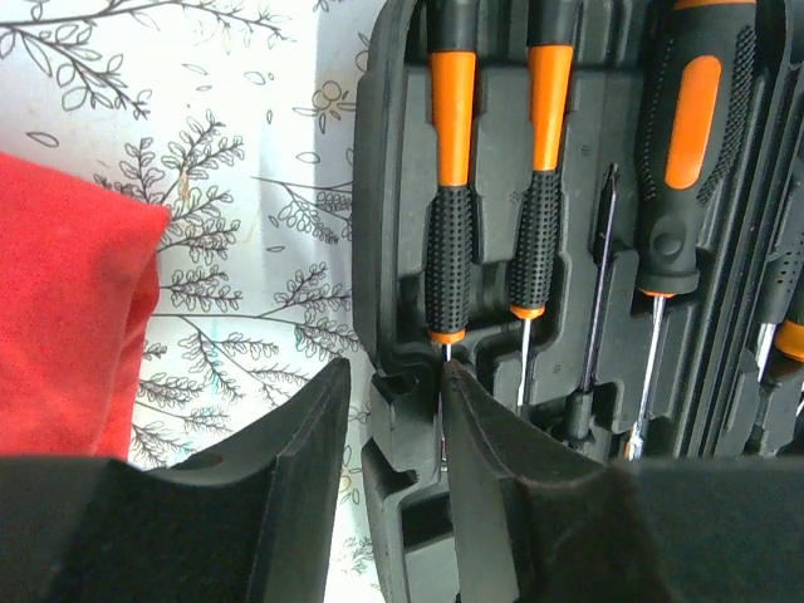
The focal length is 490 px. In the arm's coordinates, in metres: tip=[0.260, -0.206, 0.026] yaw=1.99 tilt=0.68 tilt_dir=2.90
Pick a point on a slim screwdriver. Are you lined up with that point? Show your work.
Slim screwdriver: at (780, 279)
Where the gripper would land, going straight down: (392, 370)
Error right in the picture ~ 0.163 m
Error up in the picture ~ 0.014 m
Picture right, in the arm's axes = (cos(yaw), sin(yaw)) = (cos(1.99), sin(1.99)) = (-0.407, 0.913)
Picture up, in the arm's axes = (-sin(yaw), cos(yaw)) = (-0.913, -0.407)
Move = error right * picture right + error up * picture up = 0.163 * (-0.407, 0.913) + 0.014 * (-0.913, -0.407) = (-0.079, 0.143) m
New position = tip + move = (0.260, -0.206) + (-0.079, 0.143) = (0.181, -0.063) m
Length of the move = sqrt((-0.079)**2 + 0.143**2) = 0.163 m
Lined up (within 0.02 m)? 0.163 >= 0.02, so no
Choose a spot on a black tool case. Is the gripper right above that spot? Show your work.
Black tool case: at (710, 408)
Where the gripper would land, going straight down: (392, 370)
Error right in the picture ~ 0.137 m
Error up in the picture ~ -0.039 m
Picture right, in the arm's axes = (cos(yaw), sin(yaw)) = (cos(1.99), sin(1.99)) = (-0.407, 0.913)
Picture up, in the arm's axes = (-sin(yaw), cos(yaw)) = (-0.913, -0.407)
Move = error right * picture right + error up * picture up = 0.137 * (-0.407, 0.913) + (-0.039) * (-0.913, -0.407) = (-0.020, 0.141) m
New position = tip + move = (0.260, -0.206) + (-0.020, 0.141) = (0.240, -0.065) m
Length of the move = sqrt((-0.020)**2 + 0.141**2) = 0.142 m
Lined up (within 0.02 m)? 0.142 >= 0.02, so no
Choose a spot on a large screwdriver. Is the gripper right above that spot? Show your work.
Large screwdriver: at (696, 94)
Where the gripper would land, going straight down: (392, 370)
Error right in the picture ~ 0.076 m
Error up in the picture ~ 0.079 m
Picture right, in the arm's axes = (cos(yaw), sin(yaw)) = (cos(1.99), sin(1.99)) = (-0.407, 0.913)
Picture up, in the arm's axes = (-sin(yaw), cos(yaw)) = (-0.913, -0.407)
Move = error right * picture right + error up * picture up = 0.076 * (-0.407, 0.913) + 0.079 * (-0.913, -0.407) = (-0.103, 0.037) m
New position = tip + move = (0.260, -0.206) + (-0.103, 0.037) = (0.157, -0.169) m
Length of the move = sqrt((-0.103)**2 + 0.037**2) = 0.109 m
Lined up (within 0.02 m)? 0.109 >= 0.02, so no
